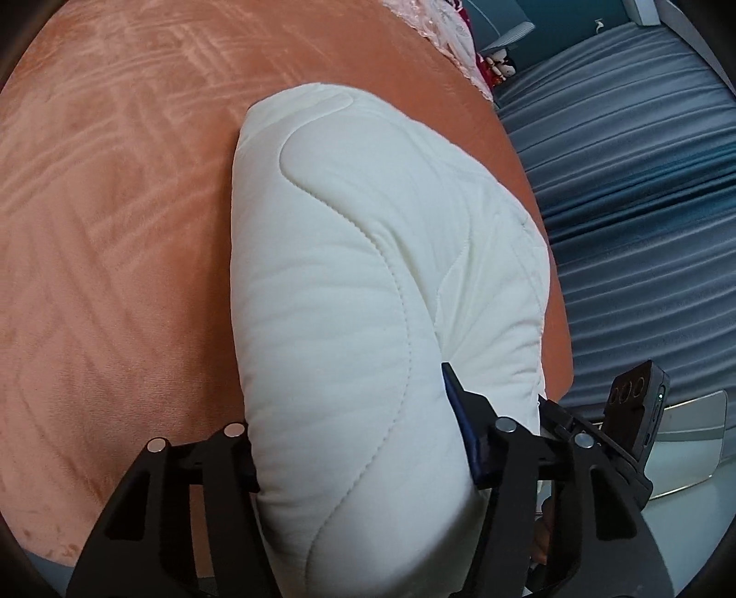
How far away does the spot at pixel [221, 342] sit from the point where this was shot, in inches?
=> Approx. 5.7 inches
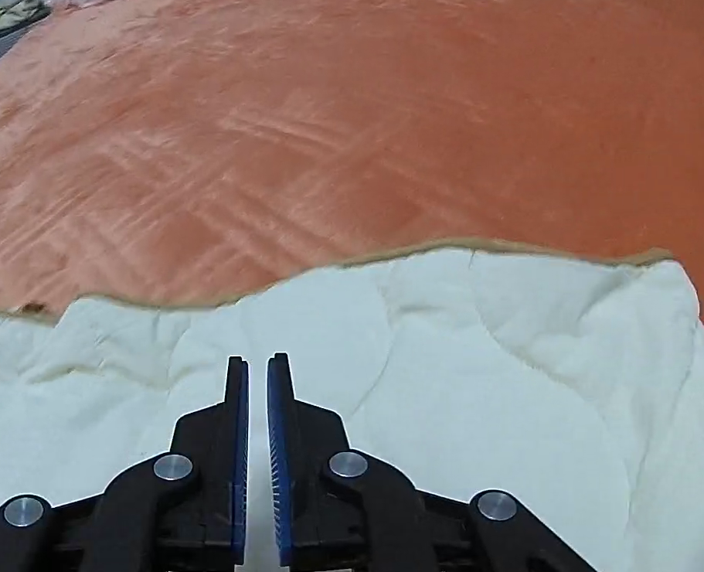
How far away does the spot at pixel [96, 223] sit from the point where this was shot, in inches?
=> Approx. 12.8 inches
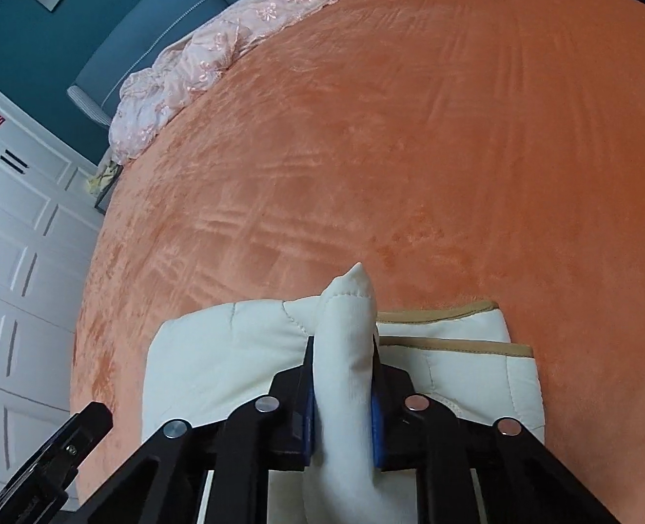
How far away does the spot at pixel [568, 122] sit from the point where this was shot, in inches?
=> Approx. 7.7 inches
